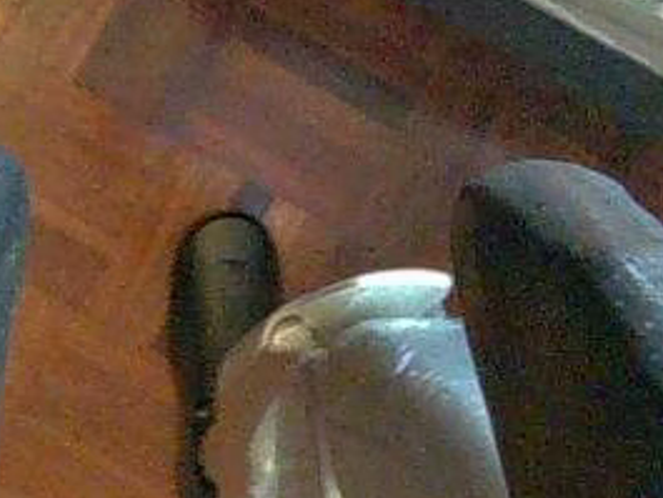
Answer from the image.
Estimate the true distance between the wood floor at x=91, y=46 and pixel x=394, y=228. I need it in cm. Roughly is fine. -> About 23cm, straight-line.
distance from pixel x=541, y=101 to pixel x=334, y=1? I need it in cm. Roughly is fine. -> The distance is about 15cm.
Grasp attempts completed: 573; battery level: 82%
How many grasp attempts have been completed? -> 573 grasp attempts
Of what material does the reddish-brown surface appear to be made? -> It appears to be made of wood.
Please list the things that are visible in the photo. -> The photo shows a reddish-brown wooden floor, a narrow dark object with a rounded end, a shiny whitish object, and a large dark rounded form on the right.
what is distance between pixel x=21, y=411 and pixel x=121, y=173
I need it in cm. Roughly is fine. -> About 16cm, straight-line.
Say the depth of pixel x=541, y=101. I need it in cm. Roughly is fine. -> That's 69cm.
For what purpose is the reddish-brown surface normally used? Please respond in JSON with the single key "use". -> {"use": "walking and standing on"}
